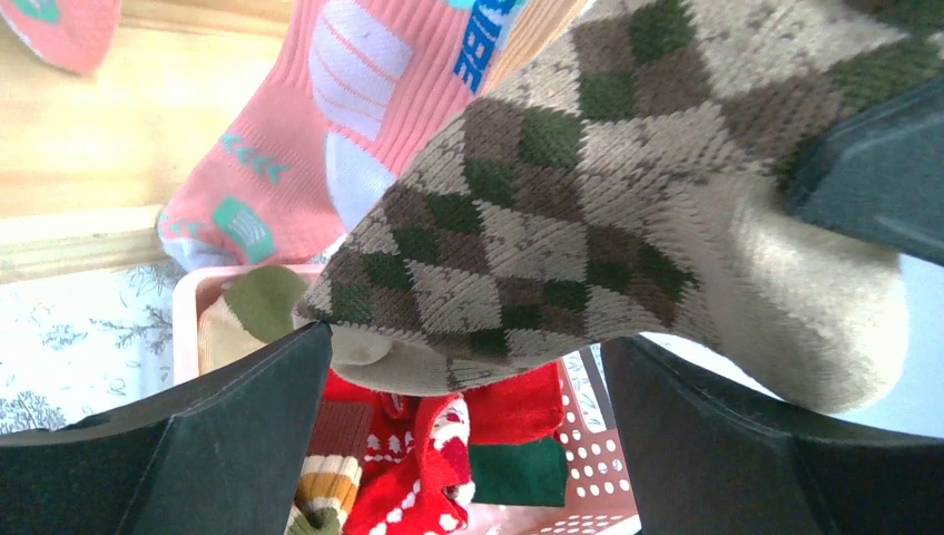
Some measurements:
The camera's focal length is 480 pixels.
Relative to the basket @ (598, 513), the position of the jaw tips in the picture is higher.
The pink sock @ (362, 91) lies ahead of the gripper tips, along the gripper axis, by 9.8 cm.
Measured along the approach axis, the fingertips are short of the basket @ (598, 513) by 1.2 cm.
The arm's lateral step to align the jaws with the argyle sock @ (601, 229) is 2.6 cm to the right.
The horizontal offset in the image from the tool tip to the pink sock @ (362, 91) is 4.3 cm to the left.
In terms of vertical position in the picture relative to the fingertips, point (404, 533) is further down.
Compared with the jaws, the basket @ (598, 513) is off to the right.
